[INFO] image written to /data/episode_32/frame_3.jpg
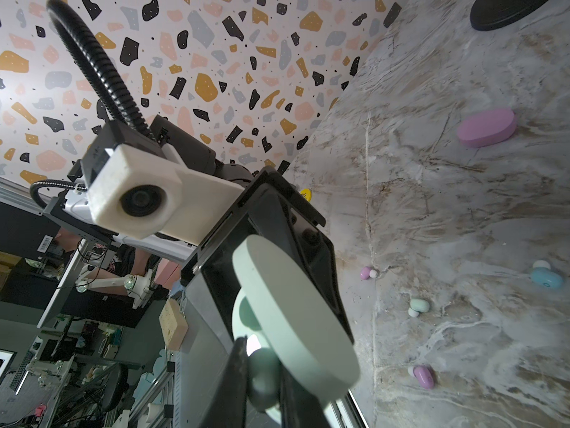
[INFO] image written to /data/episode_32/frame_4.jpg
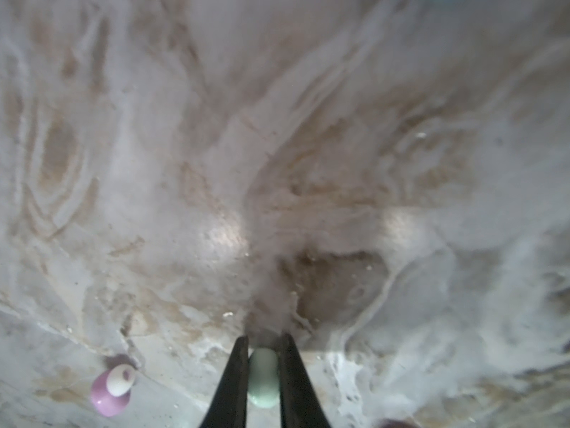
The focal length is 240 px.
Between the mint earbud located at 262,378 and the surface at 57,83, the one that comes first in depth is the surface at 57,83.
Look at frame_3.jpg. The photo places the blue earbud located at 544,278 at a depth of 0.26 m.
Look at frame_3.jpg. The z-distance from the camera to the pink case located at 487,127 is 0.35 m.
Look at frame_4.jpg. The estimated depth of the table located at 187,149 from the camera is 0.07 m.
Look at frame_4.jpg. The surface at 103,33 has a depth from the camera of 0.06 m.
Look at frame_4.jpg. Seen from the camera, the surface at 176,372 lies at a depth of 0.12 m.
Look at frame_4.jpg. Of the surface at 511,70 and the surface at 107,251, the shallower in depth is the surface at 511,70.
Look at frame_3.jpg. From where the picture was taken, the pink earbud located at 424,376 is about 0.29 m away.
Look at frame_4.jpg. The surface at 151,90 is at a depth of 0.06 m.
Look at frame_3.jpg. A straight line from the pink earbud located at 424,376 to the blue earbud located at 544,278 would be 0.15 m long.
